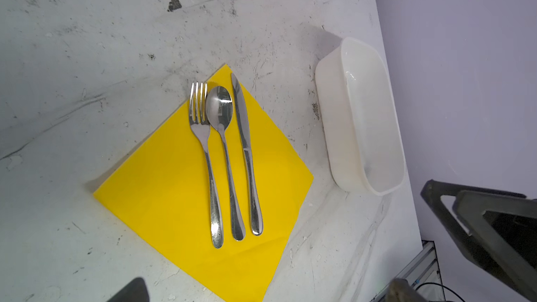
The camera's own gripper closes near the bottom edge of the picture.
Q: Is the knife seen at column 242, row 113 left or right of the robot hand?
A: left
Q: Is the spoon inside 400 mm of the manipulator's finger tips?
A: yep
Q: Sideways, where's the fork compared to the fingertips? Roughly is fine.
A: left: 74 mm
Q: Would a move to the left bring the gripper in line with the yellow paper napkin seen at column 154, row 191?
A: yep
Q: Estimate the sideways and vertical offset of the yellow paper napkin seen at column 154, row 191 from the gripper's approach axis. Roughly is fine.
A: left: 105 mm, down: 39 mm
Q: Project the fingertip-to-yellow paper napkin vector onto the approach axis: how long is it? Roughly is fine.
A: 126 mm
